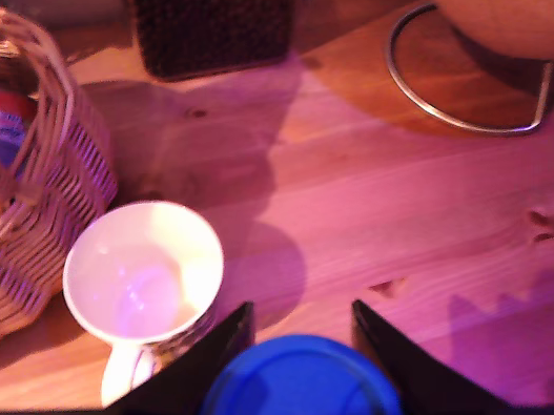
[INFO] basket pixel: (16, 228)
